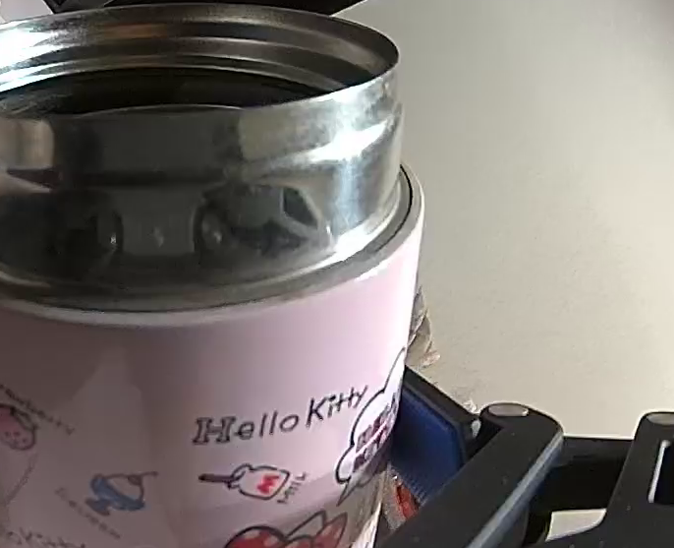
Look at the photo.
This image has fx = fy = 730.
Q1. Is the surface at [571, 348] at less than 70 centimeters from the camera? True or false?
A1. false

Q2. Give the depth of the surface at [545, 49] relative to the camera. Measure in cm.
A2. 138.5 centimeters or so.

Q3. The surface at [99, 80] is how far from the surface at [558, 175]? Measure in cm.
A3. 136.4 centimeters or so.

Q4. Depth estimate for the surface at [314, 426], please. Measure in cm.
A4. Around 9.1 centimeters.

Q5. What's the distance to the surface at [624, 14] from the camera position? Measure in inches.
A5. It's about 54.0 inches away.

